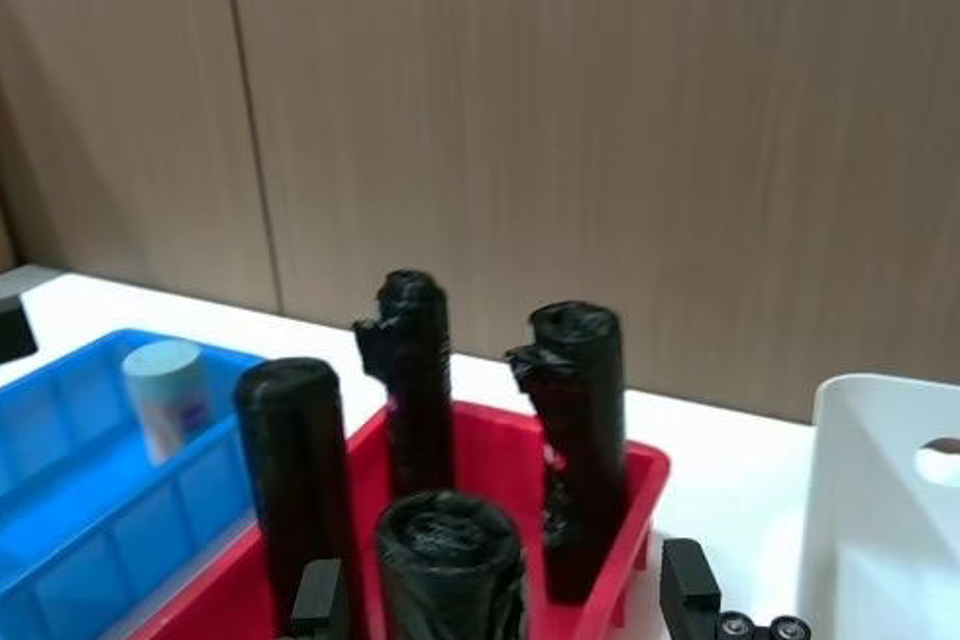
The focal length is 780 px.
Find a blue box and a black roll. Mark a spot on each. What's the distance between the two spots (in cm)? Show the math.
Blue box: pixel (20, 521), depth ≈ 49.4 cm
Black roll: pixel (446, 546), depth ≈ 23.7 cm
Offset across the image ≈ 29.3 cm
Depth offset = 49.4 − 23.7 = 25.7 cm
Straight-line distance = √(offset across the image² + depth offset²) = √(29.3² + 25.7²) = 39.0 cm
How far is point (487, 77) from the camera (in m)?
0.58
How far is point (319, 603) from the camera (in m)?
0.14
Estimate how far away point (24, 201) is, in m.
0.88
